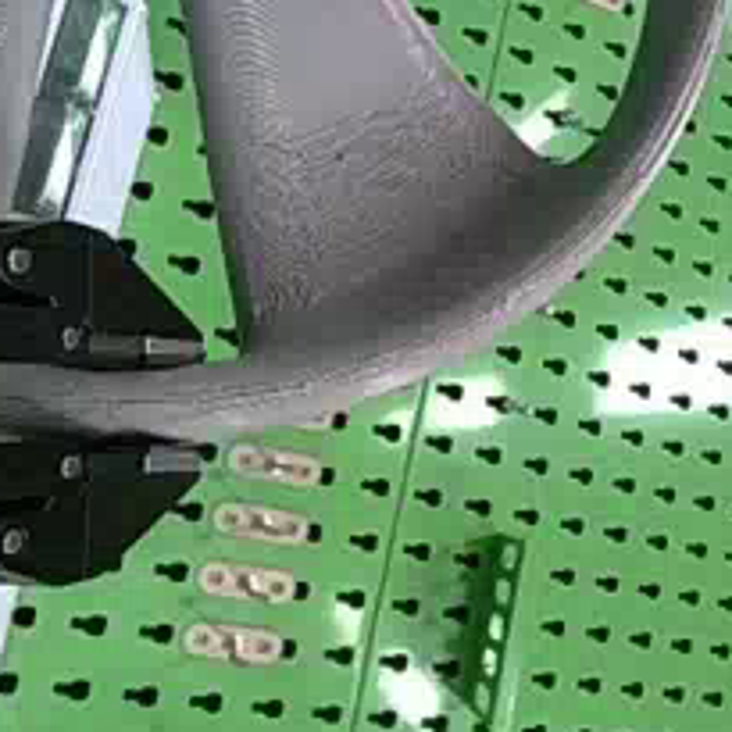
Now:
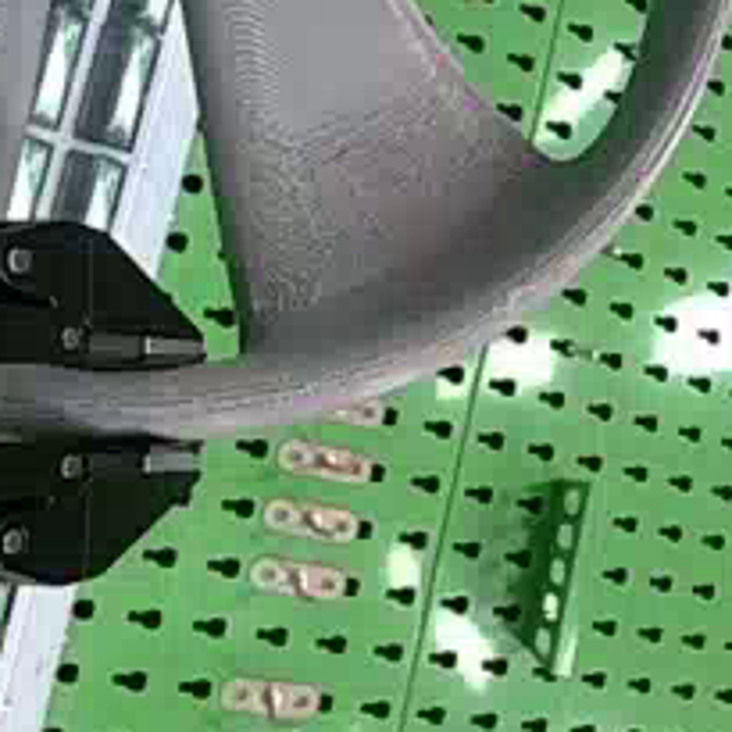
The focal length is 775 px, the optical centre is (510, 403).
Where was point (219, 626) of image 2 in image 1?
[150, 694]
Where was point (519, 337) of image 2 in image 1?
[456, 394]
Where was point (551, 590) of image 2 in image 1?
[490, 645]
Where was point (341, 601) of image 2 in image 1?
[277, 664]
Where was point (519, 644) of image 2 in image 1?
[459, 700]
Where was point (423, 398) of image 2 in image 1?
[360, 455]
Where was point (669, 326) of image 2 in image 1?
[602, 381]
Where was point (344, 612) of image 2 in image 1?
[281, 675]
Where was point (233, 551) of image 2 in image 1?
[166, 617]
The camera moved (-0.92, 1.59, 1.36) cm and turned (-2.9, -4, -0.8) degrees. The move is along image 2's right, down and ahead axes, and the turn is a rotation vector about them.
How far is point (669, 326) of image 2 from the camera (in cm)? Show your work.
In image 1: (602, 381)
Lens distortion: small
Without the rotation = (602, 381) rotated by (2.9, 4, 0.8) degrees = (658, 343)
Shift in y = 343 - 326 = 17 px
Pixels from centre = 343 - 403 = -60 px
Depth = (focal length × move down - pixels from centre × move ahead) / shift = (775 × 1.59 - (-60) × 1.36) / 17 = (1232.25 - (-81.6)) / 17 = 1313.85 / 17 = 77.3 cm
